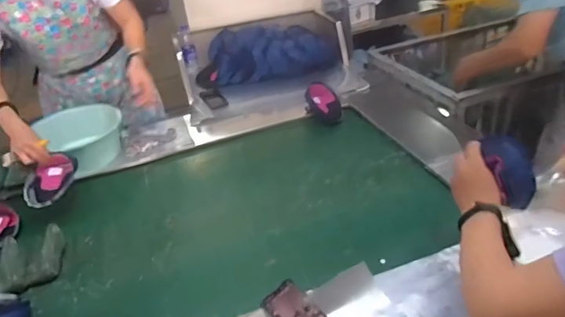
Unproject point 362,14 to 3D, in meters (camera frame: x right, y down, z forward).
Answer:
(0.464, -0.840, 2.567)

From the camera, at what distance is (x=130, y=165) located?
153.7cm

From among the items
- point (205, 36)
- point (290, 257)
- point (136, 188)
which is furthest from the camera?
point (205, 36)

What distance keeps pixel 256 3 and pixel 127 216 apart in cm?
132.9

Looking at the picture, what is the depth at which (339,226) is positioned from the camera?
1.16 m

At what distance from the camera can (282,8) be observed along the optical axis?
226.1 cm

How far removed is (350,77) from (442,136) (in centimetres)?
55.3

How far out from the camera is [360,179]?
135.0 centimetres

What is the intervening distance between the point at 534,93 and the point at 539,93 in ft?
0.06

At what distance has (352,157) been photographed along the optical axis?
1459mm

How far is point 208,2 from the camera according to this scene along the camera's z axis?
2.08m

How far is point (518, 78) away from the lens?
1.60 meters

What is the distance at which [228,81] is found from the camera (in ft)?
6.55

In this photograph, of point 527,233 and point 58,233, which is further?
point 58,233

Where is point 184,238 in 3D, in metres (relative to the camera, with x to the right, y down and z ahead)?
(-0.261, 0.213, 1.175)

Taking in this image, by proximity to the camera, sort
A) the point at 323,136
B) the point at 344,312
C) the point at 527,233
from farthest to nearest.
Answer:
1. the point at 323,136
2. the point at 527,233
3. the point at 344,312

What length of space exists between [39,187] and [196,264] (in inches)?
21.23

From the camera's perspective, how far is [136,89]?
4.710 ft

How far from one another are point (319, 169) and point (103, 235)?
680 mm

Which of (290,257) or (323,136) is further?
(323,136)

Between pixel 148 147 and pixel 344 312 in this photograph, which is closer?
pixel 344 312

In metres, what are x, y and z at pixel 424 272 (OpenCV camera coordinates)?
(0.309, 0.248, 0.955)

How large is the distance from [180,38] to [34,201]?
1.13 m
